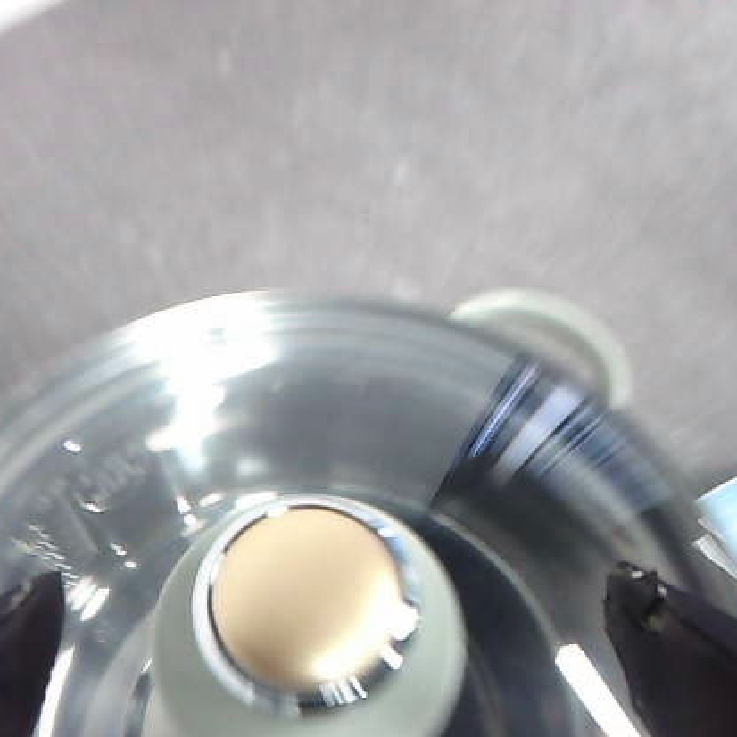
Is the gripper going to be short of the lid located at 222,409 even after moving 100 mm in the direction it points? Answer yes or no.
yes

Operator check: the lid located at 222,409 left or right of TCP?
left

